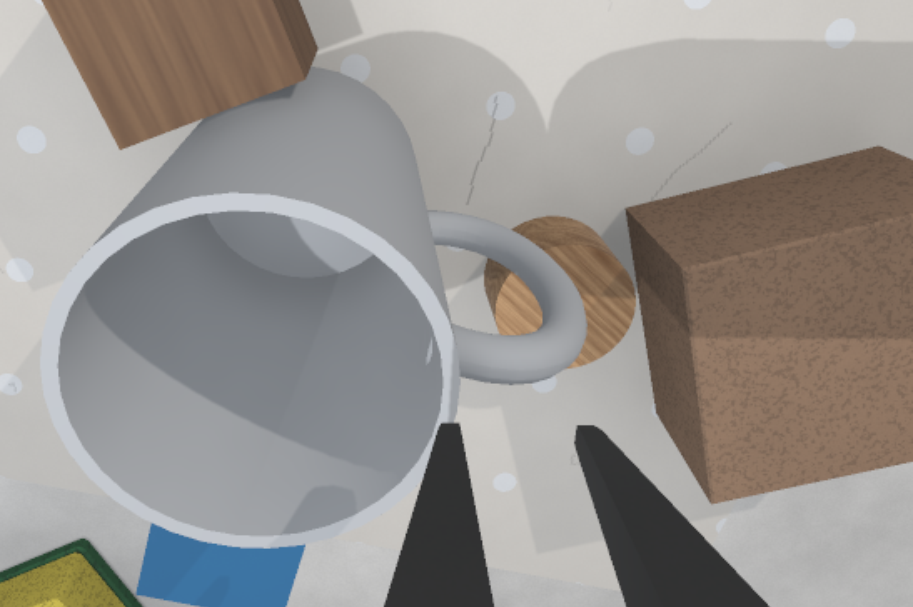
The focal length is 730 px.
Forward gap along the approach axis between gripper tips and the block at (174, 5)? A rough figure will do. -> 7 centimeters
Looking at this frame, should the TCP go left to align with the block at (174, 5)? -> yes
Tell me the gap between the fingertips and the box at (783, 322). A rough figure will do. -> 12 centimeters
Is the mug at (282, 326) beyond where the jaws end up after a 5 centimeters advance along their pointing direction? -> yes
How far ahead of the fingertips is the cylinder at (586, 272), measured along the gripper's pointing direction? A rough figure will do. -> 10 centimeters
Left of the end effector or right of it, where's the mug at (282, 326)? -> left
